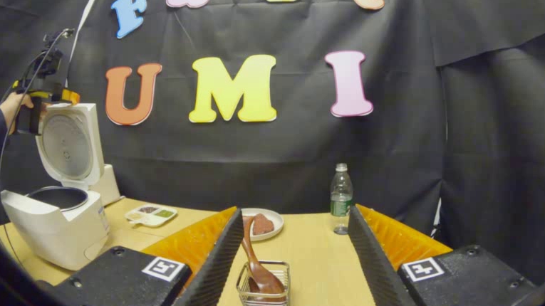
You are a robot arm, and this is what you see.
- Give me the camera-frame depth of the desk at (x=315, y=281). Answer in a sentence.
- Its depth is about 38.0 centimeters.
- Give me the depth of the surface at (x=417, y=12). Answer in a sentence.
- Its depth is about 67.6 centimeters.
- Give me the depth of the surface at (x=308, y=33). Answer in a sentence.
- Its depth is about 77.9 centimeters.
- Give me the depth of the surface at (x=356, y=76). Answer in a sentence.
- Its depth is about 76.5 centimeters.
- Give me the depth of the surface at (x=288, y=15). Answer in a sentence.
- Its depth is about 76.8 centimeters.
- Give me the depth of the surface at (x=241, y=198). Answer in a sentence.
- Its depth is about 85.7 centimeters.
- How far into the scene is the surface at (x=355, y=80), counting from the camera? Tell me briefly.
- Approximately 76.8 centimeters.
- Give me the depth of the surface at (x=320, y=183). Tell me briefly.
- Looks like 83.8 centimeters.
